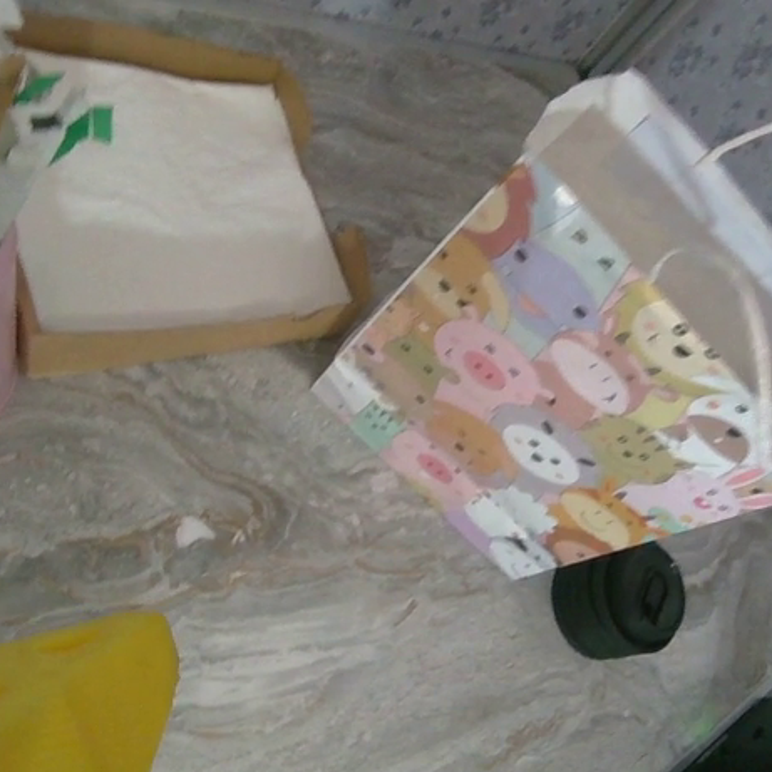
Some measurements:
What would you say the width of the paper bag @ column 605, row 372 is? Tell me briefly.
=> It measures about 19.9 centimeters.
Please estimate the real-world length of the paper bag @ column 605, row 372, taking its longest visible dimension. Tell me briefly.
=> Around 28.6 centimeters long.
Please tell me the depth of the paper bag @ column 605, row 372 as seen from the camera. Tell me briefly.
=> About 31.2 centimeters from the camera.
